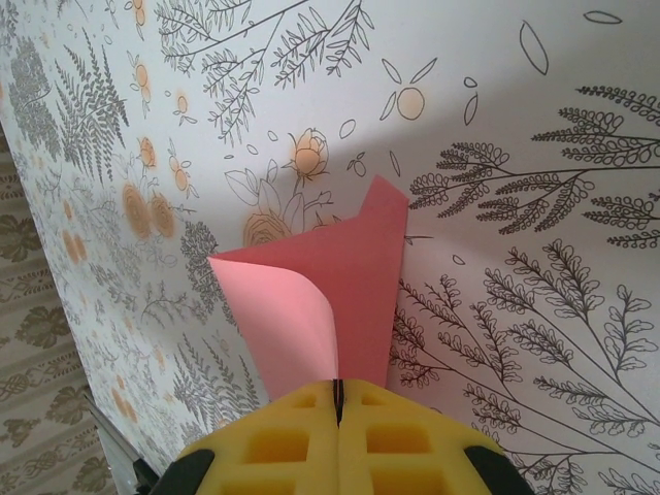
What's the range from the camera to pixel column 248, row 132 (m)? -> approx. 0.173 m
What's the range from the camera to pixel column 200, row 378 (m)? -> approx. 0.292 m
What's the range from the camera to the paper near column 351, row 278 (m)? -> approx. 0.125 m
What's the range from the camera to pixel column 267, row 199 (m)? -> approx. 0.177 m
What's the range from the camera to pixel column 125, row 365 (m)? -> approx. 0.427 m
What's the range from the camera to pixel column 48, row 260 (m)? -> approx. 0.536 m
